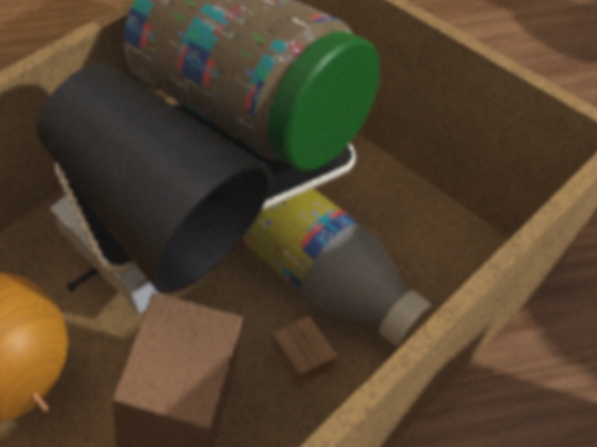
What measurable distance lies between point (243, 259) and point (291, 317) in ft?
0.157

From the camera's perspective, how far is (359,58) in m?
0.433

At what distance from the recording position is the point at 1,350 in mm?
396

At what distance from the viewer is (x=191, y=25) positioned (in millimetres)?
438

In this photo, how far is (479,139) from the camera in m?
0.533

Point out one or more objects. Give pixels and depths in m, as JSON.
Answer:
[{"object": "bottle", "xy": [336, 265], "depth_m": 0.478}, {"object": "box", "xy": [177, 383], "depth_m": 0.410}, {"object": "cup", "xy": [152, 174], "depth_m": 0.379}, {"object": "jar", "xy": [251, 61], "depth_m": 0.419}]

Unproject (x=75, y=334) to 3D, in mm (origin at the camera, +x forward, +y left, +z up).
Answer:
(484, 128, -64)

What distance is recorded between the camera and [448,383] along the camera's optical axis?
1.638 ft

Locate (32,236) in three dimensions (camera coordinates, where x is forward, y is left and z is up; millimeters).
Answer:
(519, 167, -10)

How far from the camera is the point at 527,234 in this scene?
0.418 m

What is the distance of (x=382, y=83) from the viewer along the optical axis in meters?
0.561

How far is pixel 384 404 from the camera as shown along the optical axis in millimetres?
373
